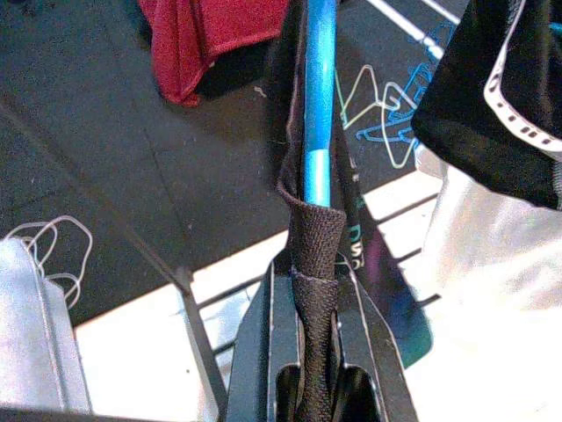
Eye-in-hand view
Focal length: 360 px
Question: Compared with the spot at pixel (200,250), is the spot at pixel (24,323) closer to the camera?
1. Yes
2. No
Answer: 1.

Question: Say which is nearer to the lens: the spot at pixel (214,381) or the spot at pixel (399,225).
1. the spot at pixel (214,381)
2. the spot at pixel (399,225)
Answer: 1.

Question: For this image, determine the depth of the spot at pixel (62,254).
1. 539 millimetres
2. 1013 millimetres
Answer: 2.

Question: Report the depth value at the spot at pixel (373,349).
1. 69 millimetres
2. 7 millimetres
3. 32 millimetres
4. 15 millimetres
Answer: 1.

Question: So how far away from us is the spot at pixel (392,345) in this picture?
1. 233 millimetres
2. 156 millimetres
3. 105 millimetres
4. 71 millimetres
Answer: 4.

